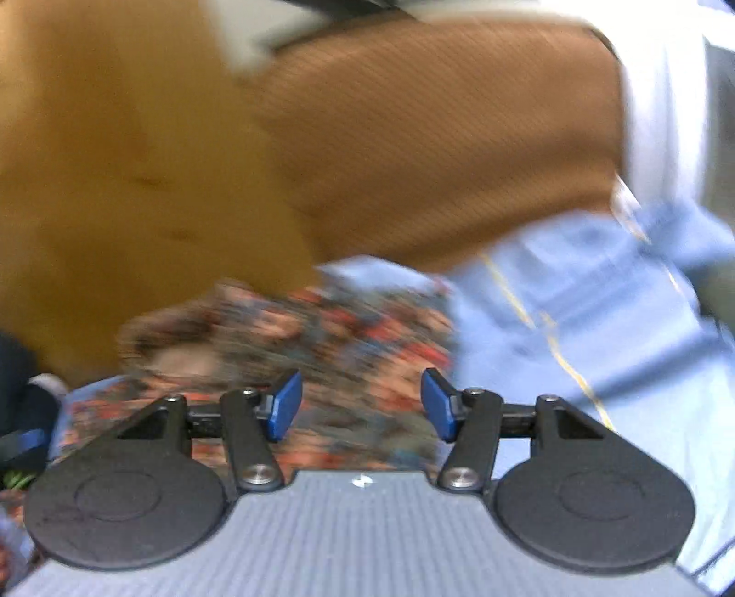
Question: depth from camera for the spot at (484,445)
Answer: The spot at (484,445) sits about 6.6 centimetres away.

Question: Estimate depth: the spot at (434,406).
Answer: Depth: 10.4 centimetres.

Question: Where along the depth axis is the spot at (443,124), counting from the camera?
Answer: It's 28.2 centimetres away.

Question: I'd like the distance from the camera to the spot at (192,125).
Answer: It's about 24.4 centimetres away.

